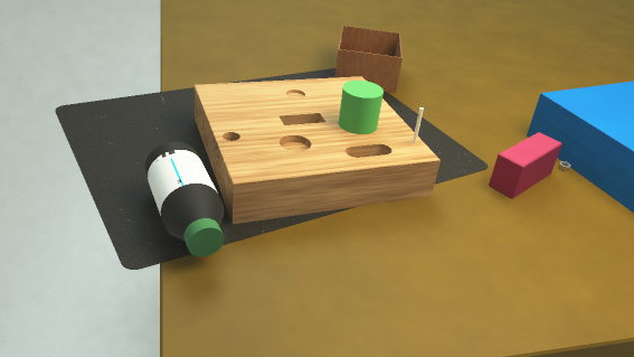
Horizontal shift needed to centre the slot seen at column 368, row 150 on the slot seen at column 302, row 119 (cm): 8.8
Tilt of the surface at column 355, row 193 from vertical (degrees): 0
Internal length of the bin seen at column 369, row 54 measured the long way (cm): 9.9
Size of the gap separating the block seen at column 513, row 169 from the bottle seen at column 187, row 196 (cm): 29.9
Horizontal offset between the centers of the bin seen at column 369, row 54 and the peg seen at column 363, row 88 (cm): 24.8
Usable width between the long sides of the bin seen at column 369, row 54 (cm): 8.6
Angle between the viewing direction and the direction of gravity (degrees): 56
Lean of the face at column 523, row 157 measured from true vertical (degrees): 89
